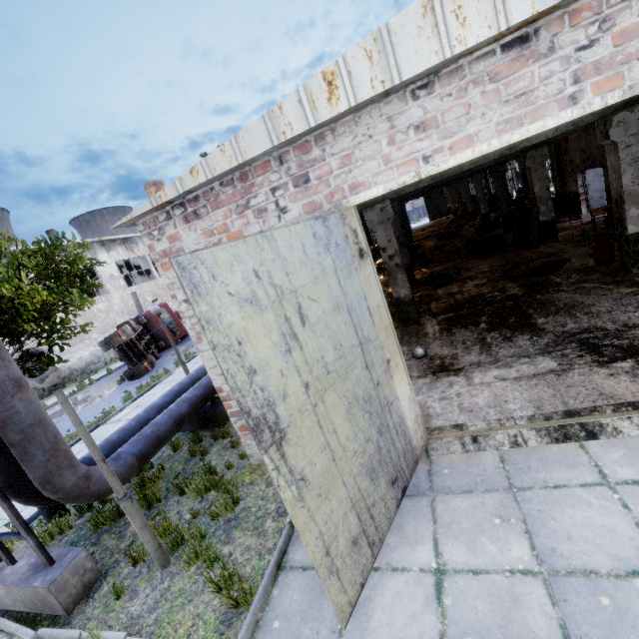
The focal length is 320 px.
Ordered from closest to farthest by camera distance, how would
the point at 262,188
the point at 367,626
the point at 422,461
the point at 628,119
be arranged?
the point at 367,626 → the point at 262,188 → the point at 422,461 → the point at 628,119

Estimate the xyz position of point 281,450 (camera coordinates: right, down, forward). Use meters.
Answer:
(-0.34, 1.15, 2.81)

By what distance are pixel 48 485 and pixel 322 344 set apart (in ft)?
16.5

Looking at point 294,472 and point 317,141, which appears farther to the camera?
point 317,141

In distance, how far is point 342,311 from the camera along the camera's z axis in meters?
3.79

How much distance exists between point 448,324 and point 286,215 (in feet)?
21.6

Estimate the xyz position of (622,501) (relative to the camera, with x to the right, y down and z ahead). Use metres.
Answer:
(3.30, 1.98, 3.48)

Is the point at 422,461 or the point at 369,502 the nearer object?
the point at 369,502

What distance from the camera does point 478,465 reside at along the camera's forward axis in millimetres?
4555

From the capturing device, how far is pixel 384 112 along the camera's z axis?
12.8 ft

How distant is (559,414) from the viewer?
4.78 metres

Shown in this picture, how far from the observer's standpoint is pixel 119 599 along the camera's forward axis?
14.9ft

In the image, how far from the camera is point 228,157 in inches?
170

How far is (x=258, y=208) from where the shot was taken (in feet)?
15.4

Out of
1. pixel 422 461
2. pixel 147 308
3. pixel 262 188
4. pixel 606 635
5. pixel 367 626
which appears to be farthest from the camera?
pixel 147 308

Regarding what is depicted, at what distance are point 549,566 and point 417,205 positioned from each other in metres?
76.7

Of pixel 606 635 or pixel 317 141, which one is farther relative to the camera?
pixel 317 141

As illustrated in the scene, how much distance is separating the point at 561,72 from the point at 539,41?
1.29 ft

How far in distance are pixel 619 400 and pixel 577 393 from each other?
1.62 feet

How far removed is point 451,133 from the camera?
150 inches

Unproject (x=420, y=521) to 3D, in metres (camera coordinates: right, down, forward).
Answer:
(1.29, 2.58, 4.07)

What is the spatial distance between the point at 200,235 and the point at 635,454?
6.61m

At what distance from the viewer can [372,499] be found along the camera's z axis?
3.79 meters
